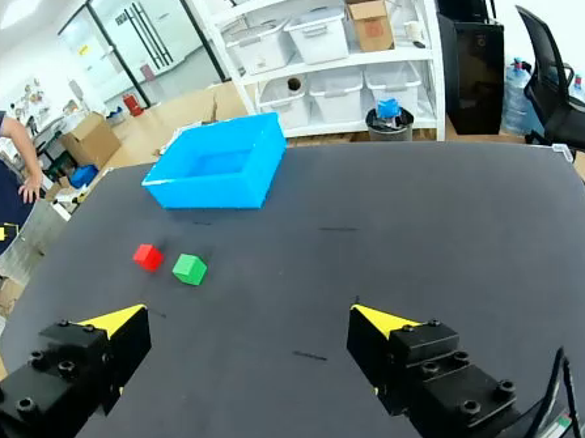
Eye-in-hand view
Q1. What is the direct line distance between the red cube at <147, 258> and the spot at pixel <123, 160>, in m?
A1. about 2.833 meters

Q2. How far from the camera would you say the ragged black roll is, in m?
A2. not in this picture

